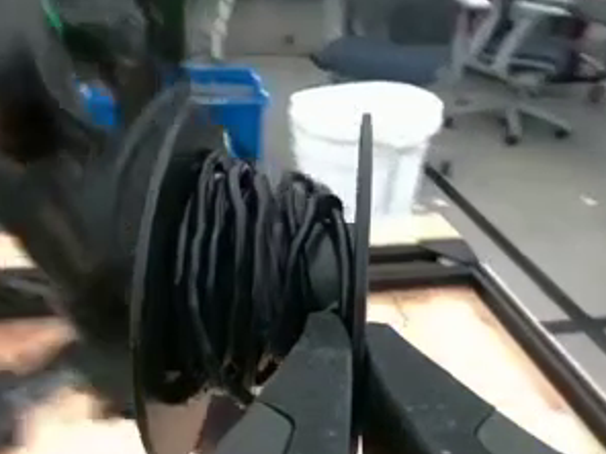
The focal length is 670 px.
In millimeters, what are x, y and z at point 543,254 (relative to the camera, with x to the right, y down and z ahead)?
(878, 102, 2434)

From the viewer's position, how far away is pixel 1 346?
0.61 metres

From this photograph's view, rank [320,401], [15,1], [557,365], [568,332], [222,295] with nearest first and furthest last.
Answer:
[320,401], [222,295], [15,1], [557,365], [568,332]

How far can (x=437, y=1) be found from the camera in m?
2.85

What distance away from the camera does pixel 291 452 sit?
0.06 m

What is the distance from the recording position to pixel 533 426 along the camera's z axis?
0.57m

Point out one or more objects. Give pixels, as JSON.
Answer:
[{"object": "round black spool", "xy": [242, 281]}]

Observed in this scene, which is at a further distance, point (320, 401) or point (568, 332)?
point (568, 332)

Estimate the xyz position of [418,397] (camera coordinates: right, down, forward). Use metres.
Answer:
(0.013, 0.020, 0.077)

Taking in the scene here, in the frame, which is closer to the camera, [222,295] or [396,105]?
[222,295]

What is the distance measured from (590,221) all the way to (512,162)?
62.3 cm

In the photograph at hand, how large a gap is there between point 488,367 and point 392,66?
210.3cm

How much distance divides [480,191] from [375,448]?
292.7 centimetres

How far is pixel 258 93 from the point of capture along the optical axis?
2.13 meters

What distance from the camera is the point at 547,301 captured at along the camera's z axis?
215.8cm

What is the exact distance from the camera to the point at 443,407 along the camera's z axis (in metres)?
0.07

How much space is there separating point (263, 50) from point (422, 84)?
234.6 cm

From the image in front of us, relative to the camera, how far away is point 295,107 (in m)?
1.83
